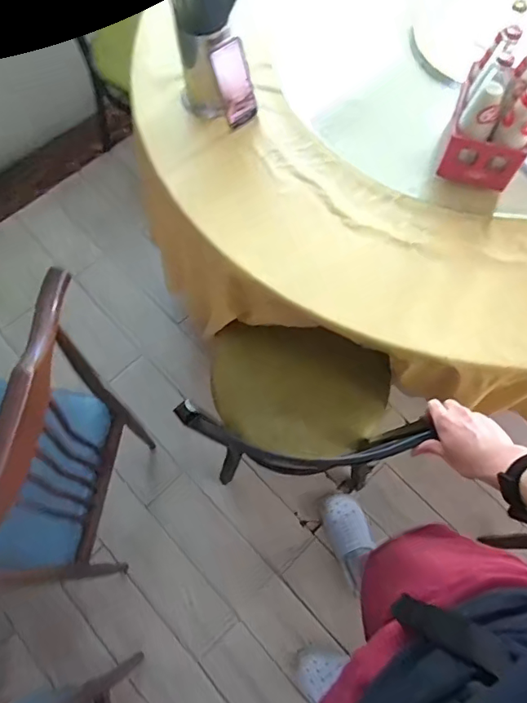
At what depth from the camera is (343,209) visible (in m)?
0.957

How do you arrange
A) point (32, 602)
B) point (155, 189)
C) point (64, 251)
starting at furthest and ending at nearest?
point (64, 251) → point (32, 602) → point (155, 189)

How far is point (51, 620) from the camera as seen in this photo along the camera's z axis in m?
1.327

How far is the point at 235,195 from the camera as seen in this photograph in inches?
37.41

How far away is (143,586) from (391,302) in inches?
42.55

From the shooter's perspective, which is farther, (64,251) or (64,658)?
(64,251)

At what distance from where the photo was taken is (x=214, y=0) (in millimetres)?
812

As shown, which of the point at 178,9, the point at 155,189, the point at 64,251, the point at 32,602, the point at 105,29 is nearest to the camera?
the point at 178,9

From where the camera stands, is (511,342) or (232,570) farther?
(232,570)

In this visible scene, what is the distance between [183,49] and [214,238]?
364mm

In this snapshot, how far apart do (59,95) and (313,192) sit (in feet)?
5.673

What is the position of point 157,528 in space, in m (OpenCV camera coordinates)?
(-0.315, 0.522, 1.453)

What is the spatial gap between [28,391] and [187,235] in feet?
1.613

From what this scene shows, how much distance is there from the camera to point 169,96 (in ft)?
3.455

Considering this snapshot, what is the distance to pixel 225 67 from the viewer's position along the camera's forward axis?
910 mm

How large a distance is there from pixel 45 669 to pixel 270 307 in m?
1.150

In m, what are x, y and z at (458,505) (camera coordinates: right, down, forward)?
(0.569, 0.449, 1.436)

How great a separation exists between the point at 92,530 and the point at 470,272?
942 mm

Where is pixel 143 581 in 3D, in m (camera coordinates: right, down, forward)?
(-0.341, 0.656, 1.404)

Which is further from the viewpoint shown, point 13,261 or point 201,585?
point 13,261

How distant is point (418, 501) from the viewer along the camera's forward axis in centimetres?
146.3

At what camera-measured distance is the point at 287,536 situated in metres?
1.440

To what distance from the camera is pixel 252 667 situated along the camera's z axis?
129.8 cm
